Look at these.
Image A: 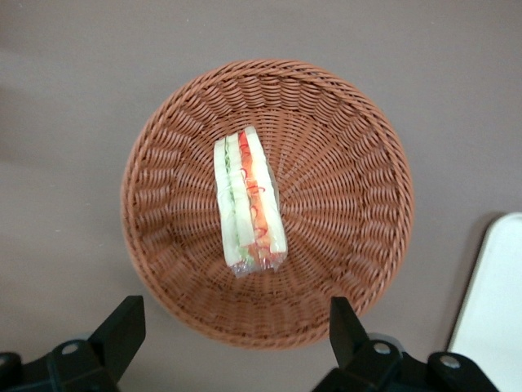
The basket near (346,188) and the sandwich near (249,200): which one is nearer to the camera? the sandwich
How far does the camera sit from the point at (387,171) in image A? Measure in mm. ~320 millimeters
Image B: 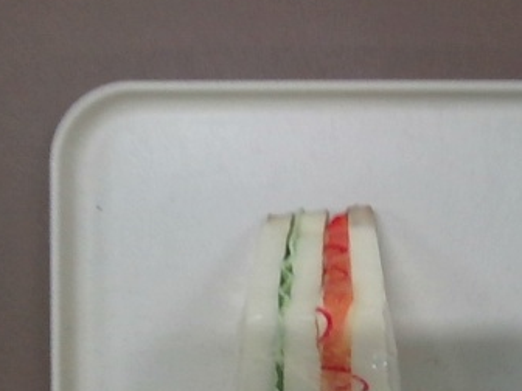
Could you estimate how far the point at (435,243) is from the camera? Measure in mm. ~256 millimeters
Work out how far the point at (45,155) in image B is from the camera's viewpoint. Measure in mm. ~280 millimeters
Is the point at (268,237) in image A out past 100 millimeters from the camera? yep
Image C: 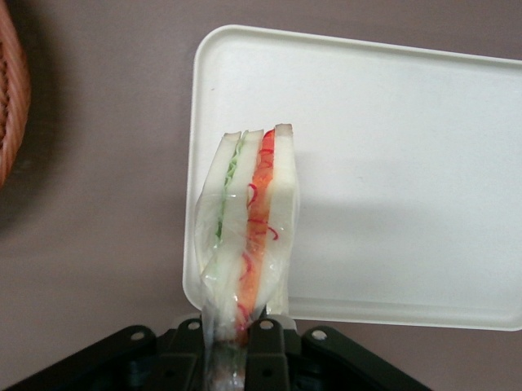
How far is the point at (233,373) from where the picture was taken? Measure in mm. ~118 millimeters
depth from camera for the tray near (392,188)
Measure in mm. ~309 millimeters
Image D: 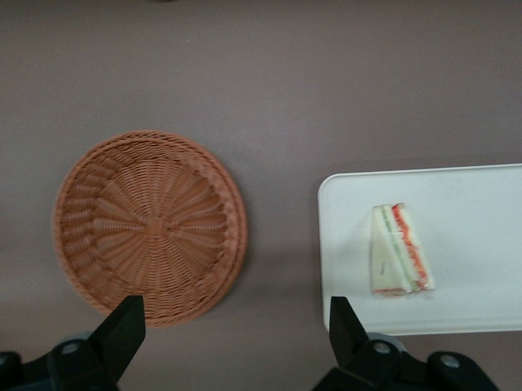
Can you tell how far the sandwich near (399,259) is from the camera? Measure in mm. ~502 millimeters
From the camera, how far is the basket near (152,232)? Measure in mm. ~512 millimeters
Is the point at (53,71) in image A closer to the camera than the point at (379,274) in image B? nope
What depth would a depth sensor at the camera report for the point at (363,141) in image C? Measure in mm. ~298 millimeters
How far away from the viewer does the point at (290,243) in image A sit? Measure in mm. ~362 millimeters
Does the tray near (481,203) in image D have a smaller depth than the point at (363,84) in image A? nope
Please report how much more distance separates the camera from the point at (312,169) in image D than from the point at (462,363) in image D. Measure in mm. ~416 millimeters
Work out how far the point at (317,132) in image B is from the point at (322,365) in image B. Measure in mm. ~112 millimeters
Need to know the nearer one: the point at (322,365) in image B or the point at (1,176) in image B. the point at (322,365) in image B
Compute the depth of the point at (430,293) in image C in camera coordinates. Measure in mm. ~333 millimeters
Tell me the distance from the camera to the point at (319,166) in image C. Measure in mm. ~300 millimeters
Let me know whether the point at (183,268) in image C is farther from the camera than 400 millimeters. nope
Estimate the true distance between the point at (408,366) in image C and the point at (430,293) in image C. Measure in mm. ~90 millimeters
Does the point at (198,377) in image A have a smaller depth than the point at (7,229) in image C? nope
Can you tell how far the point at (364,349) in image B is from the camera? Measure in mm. ~188 millimeters
